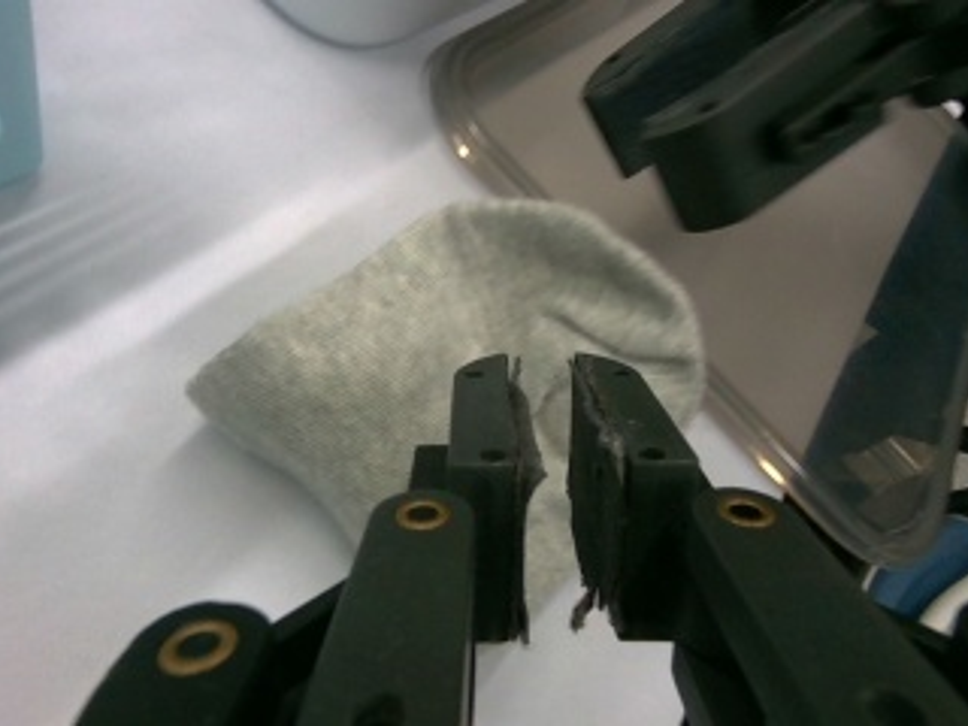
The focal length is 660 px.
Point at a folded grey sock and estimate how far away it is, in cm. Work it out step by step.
Position in the image: (455, 337)
Opposite edges: (339, 525), (605, 227)
Size in pixels = √((605 - 339)² + (525 - 227)²) = 399 px
Actual size ≈ 8.7 cm
Depth = focal length × actual size / size in pixels = 660 × 8.7 / 399 = 14.4 cm
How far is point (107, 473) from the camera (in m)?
0.129
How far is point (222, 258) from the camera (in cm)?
15.7
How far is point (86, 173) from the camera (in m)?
0.150
